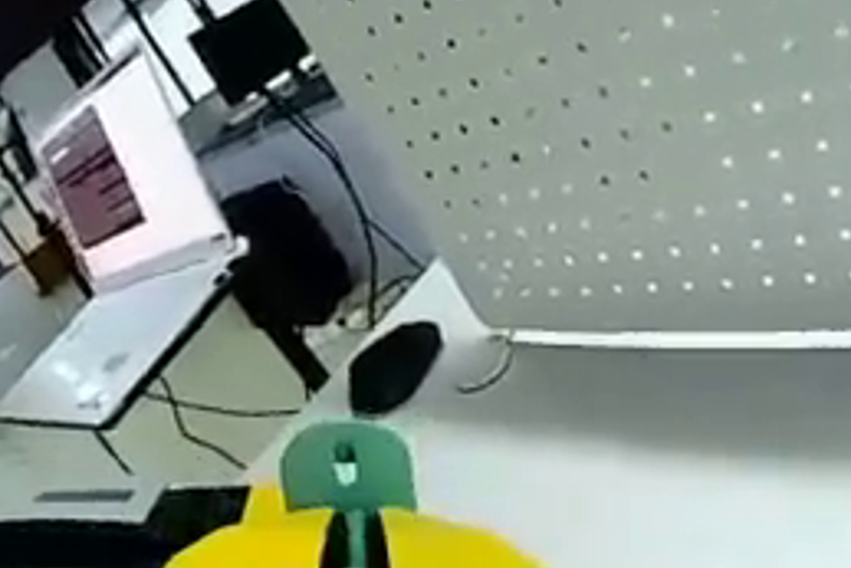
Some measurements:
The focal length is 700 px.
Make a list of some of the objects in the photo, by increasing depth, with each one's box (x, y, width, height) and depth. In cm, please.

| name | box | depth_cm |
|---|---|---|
| black computer mouse | [348, 322, 96, 95] | 56.3 |
| black backpack | [220, 181, 135, 147] | 263.5 |

